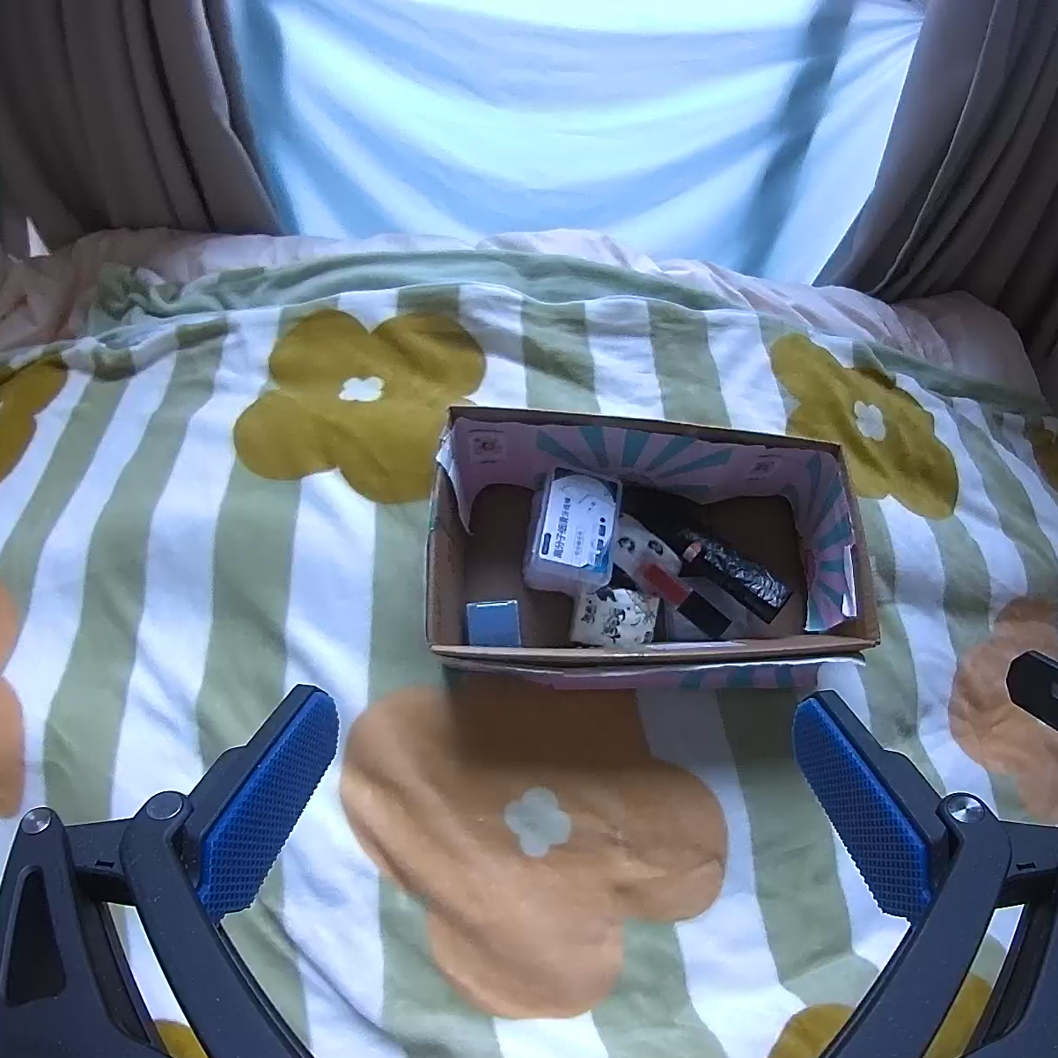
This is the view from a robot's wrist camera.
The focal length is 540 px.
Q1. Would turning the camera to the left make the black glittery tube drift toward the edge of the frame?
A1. yes

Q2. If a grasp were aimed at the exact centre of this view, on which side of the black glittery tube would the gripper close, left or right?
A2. left

